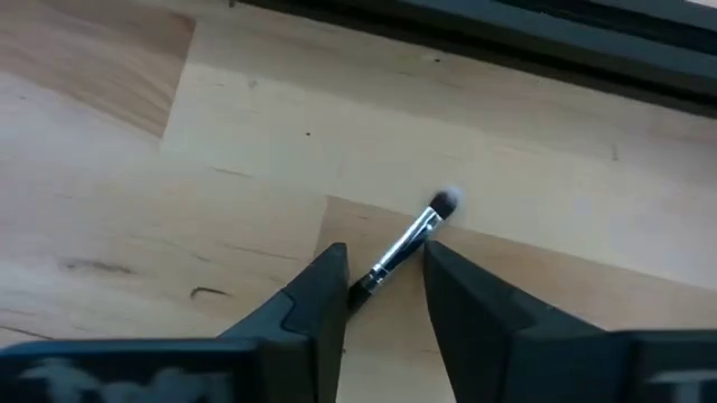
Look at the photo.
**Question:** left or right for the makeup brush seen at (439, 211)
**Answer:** Right, as far as I can tell.

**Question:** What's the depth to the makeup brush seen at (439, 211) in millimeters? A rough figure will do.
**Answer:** Its depth is about 106 mm.

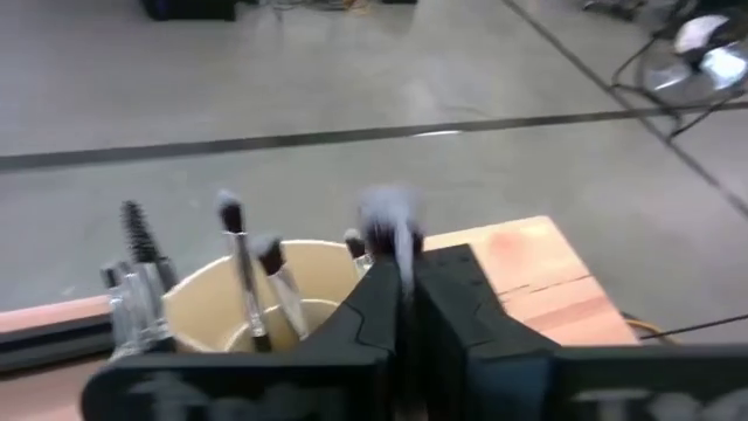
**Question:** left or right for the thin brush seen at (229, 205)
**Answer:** Left, as far as I can tell.

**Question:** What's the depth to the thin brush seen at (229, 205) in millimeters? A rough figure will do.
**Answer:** Its depth is about 113 mm.

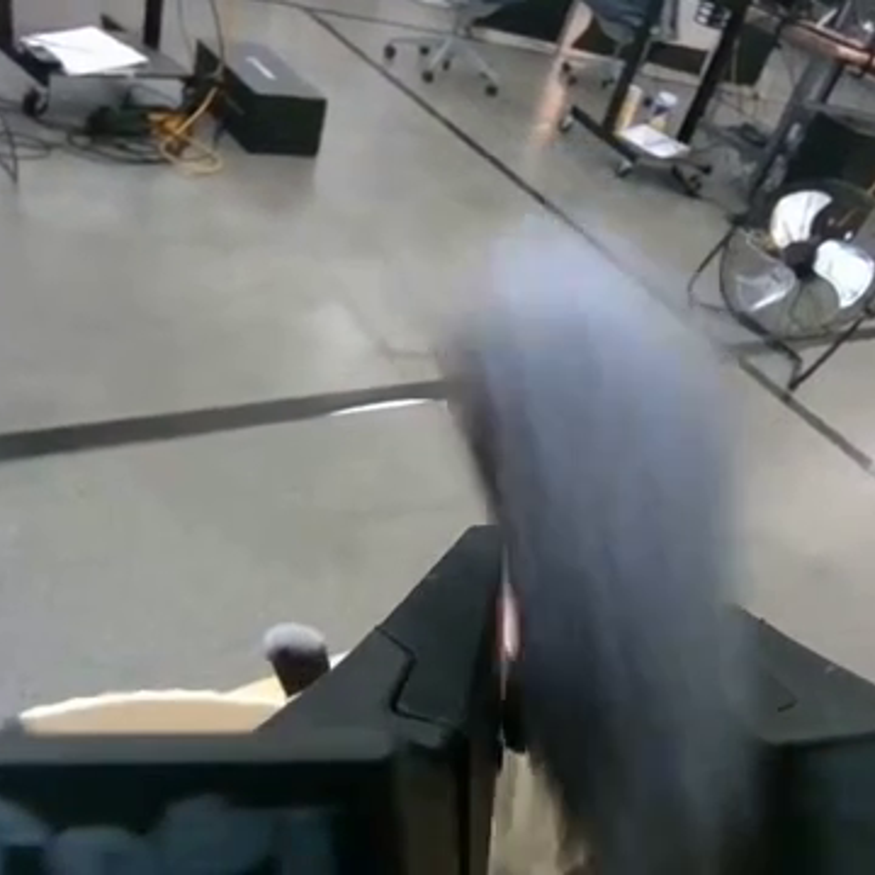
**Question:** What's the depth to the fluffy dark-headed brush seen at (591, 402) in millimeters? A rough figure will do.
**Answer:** Its depth is about 76 mm.

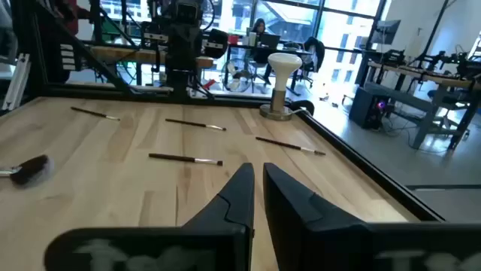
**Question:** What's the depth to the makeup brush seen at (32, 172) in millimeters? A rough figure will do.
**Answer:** Its depth is about 346 mm.

